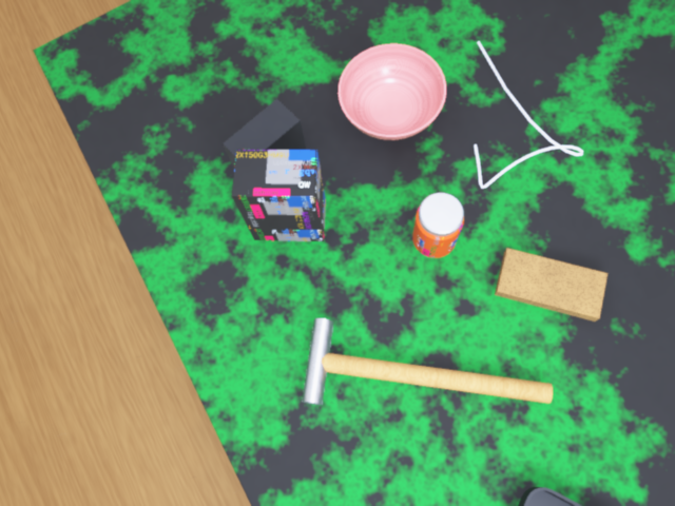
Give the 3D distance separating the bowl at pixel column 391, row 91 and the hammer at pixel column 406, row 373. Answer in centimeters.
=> Close to 43.2 cm.
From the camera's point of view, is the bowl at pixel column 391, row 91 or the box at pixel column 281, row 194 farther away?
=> I'd go with the bowl.
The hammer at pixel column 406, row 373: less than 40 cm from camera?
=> No
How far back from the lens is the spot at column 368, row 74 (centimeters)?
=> Close to 97.0 cm.
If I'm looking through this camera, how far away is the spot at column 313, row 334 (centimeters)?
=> Around 84.7 cm.
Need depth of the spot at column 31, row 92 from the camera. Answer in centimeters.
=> Depth: 196.1 cm.
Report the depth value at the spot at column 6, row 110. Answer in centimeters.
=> 194.5 cm.
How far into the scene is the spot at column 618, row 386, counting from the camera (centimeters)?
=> The camera is 83.0 cm from the spot at column 618, row 386.
